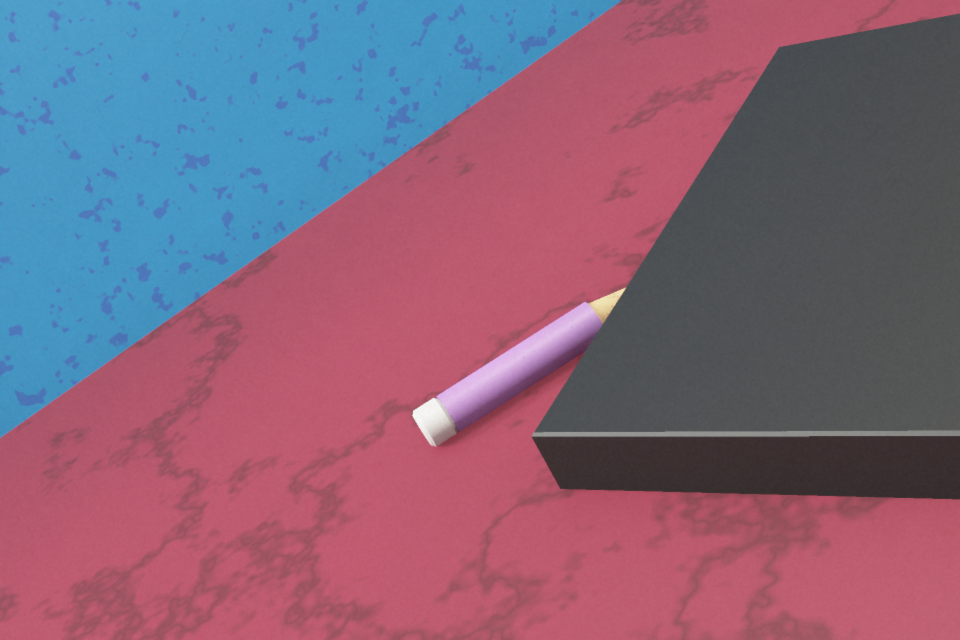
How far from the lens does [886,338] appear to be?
13.15 inches

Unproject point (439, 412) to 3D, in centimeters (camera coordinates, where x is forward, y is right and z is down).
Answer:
(41.3, -1.2, 2.7)

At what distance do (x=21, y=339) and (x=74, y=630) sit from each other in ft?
1.00

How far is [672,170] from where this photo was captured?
494mm

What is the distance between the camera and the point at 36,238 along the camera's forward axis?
69.1 cm

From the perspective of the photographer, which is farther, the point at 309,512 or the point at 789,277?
the point at 309,512

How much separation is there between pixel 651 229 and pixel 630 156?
5.8cm

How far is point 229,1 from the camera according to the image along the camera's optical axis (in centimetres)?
70.7

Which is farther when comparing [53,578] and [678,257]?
[53,578]

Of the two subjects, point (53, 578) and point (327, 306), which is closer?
point (53, 578)

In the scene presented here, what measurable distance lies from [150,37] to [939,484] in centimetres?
49.3

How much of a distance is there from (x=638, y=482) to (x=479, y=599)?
4.9 cm

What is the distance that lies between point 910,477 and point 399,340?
0.688 feet

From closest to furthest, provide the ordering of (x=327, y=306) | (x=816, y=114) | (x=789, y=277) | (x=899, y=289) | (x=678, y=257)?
(x=899, y=289)
(x=789, y=277)
(x=678, y=257)
(x=816, y=114)
(x=327, y=306)

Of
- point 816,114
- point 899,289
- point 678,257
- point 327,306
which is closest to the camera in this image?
point 899,289

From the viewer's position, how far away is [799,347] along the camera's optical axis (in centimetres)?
34.6

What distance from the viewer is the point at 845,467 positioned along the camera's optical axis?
320 mm

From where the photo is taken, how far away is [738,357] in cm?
35.4

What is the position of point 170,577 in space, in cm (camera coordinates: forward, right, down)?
(42.6, -9.2, 7.6)

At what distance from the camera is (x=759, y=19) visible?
56.4 cm

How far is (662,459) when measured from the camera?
348mm

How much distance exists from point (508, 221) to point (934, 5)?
0.552 ft

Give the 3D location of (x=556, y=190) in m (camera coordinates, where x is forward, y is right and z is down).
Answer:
(0.522, 0.028, -0.047)
